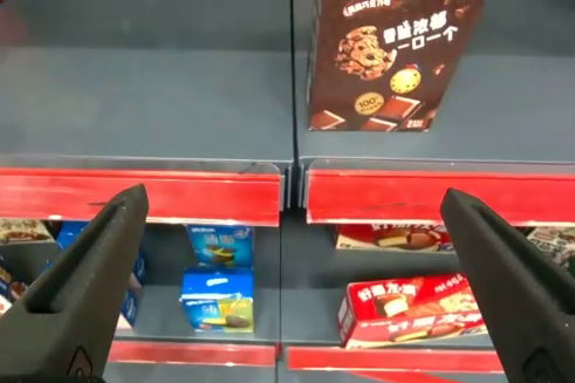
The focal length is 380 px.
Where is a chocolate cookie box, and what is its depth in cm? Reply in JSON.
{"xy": [390, 42], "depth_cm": 23.2}
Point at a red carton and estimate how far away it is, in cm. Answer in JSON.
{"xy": [397, 310], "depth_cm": 50.7}
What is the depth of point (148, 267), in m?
0.648
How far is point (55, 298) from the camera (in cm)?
8.0
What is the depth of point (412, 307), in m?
0.509
